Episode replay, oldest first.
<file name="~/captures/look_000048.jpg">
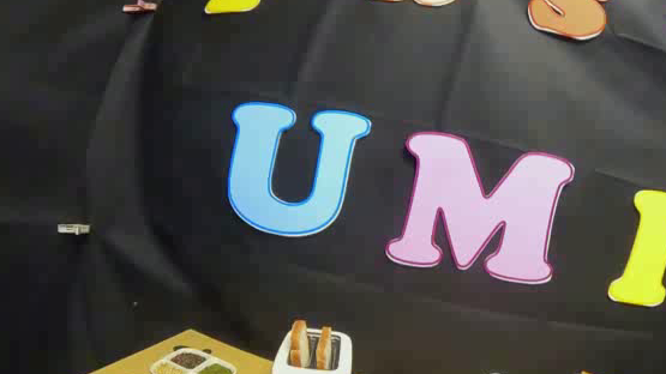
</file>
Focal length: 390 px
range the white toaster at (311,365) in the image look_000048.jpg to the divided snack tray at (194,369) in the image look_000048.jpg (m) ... 0.298
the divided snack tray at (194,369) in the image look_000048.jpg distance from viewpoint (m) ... 0.687
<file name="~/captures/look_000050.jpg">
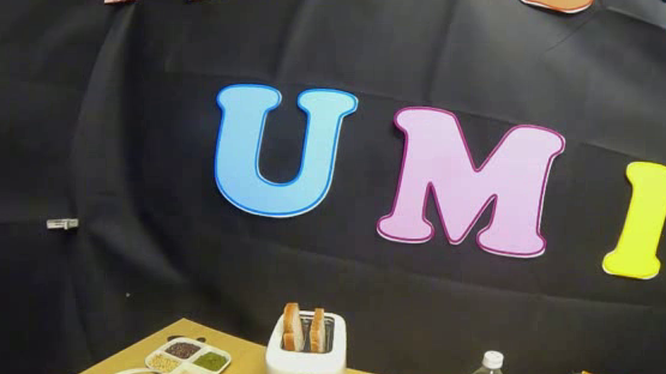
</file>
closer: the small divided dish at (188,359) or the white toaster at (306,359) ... white toaster
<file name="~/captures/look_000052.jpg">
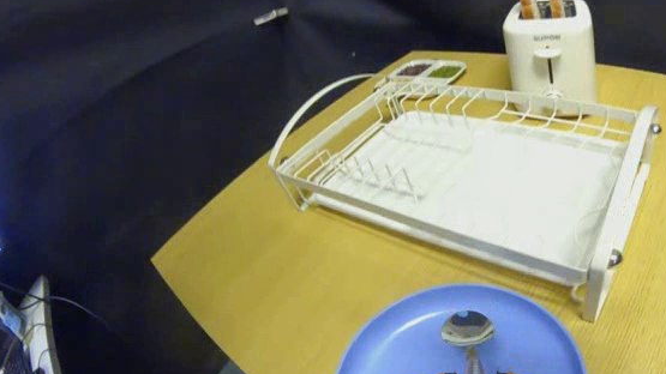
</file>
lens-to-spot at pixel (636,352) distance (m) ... 0.205
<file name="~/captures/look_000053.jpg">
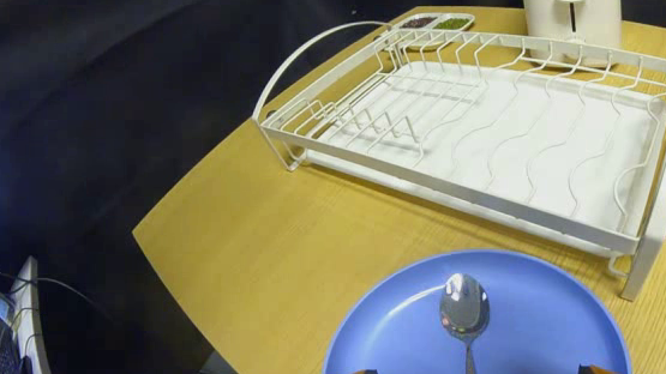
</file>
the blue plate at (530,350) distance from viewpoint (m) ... 0.198
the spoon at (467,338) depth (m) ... 0.221
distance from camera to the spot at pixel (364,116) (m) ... 0.480
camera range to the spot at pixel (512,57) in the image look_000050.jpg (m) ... 0.708
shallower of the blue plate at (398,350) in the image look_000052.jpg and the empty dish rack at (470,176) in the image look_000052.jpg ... blue plate
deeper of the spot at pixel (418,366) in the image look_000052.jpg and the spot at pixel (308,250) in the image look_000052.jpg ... spot at pixel (308,250) in the image look_000052.jpg
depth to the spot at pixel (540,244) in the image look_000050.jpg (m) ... 0.687
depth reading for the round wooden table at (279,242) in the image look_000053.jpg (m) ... 0.388
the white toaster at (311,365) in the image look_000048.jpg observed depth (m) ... 0.574
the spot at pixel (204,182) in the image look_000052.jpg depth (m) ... 1.014
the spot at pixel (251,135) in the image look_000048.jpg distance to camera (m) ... 0.879
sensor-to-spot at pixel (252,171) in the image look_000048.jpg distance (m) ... 0.871
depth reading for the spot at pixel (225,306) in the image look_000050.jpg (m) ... 0.876
